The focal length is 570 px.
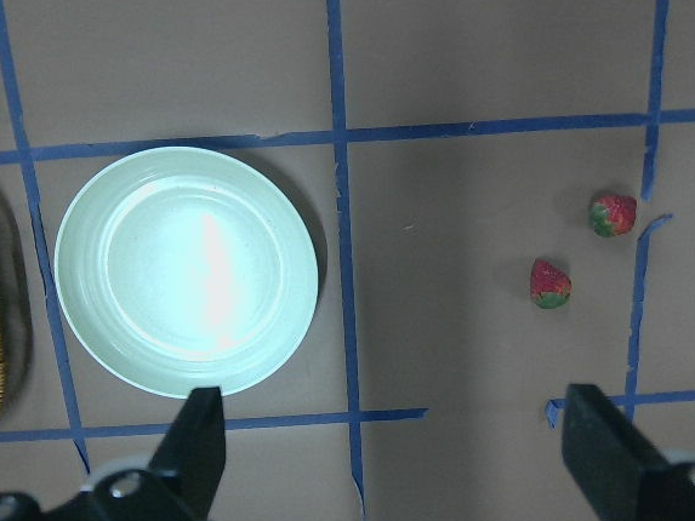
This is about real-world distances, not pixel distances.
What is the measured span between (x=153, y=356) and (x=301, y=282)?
0.14 meters

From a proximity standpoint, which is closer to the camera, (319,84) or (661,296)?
(319,84)

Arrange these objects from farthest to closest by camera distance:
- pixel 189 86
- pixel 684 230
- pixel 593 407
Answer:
pixel 684 230
pixel 189 86
pixel 593 407

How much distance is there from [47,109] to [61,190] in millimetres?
60

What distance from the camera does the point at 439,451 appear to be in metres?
0.50

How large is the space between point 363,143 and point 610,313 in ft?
0.82

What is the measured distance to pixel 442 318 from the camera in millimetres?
466

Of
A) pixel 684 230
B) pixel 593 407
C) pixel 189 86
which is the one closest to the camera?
pixel 593 407

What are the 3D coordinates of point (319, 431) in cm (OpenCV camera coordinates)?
(-2.4, 14.8, 48.9)

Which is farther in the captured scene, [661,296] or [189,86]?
[661,296]

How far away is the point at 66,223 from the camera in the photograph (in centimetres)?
42.1

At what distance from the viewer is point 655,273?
46.0 centimetres

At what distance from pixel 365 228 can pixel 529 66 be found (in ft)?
0.56

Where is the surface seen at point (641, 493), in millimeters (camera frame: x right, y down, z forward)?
(55, 44, 106)

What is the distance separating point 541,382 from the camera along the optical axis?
48.3 cm

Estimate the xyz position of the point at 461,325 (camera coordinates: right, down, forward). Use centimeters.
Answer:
(9.4, 5.4, 46.8)

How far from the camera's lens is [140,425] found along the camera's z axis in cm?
48.4

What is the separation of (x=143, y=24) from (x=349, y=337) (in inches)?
11.12

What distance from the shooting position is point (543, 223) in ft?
1.47

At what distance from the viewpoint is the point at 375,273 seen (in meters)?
0.46

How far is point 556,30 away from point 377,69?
13.3cm

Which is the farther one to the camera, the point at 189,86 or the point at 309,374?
the point at 309,374

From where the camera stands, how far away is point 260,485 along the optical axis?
0.50 m
